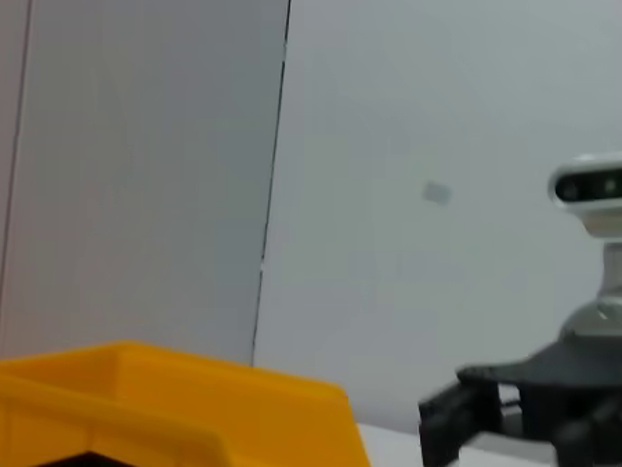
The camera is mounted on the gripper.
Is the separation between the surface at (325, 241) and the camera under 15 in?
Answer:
no
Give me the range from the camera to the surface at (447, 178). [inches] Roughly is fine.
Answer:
36
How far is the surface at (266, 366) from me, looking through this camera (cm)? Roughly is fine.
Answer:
99
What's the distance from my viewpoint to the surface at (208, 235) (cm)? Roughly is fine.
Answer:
87
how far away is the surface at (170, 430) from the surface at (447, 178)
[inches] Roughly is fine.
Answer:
21
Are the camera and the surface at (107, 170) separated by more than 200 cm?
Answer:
no
